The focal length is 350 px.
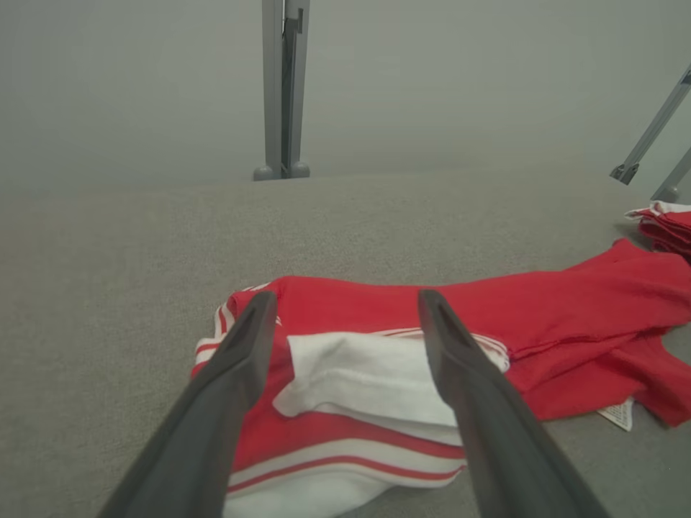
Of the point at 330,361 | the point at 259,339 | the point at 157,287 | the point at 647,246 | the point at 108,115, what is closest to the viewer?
the point at 259,339

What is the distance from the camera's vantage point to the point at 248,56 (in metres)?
0.571

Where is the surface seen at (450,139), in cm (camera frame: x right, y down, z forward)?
(23.6, -26.7, 79.9)

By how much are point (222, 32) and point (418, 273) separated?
485mm

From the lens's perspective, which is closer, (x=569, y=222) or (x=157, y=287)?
(x=157, y=287)

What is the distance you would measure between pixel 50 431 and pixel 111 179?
0.559m

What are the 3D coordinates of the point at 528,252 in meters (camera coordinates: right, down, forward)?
(0.189, -0.007, 0.360)

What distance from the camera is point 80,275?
0.276m

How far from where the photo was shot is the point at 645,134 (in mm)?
958

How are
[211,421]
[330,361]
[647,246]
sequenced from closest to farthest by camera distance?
[211,421] < [330,361] < [647,246]

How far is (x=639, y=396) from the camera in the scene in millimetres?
241

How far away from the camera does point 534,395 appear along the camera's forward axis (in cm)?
22.2

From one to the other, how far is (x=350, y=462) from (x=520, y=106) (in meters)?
0.856

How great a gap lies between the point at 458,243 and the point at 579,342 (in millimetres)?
146

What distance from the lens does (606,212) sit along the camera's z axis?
18.30 inches

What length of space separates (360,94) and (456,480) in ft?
2.133

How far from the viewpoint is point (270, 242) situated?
327 mm

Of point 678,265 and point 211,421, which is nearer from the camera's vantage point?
point 211,421

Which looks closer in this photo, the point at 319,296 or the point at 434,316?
the point at 434,316

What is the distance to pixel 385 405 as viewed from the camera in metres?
0.158

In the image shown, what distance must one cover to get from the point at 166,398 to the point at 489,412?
0.667 feet

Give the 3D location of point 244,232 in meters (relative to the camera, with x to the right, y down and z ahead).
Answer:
(-0.095, -0.025, 0.337)

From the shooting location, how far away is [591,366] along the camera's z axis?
24.1 cm
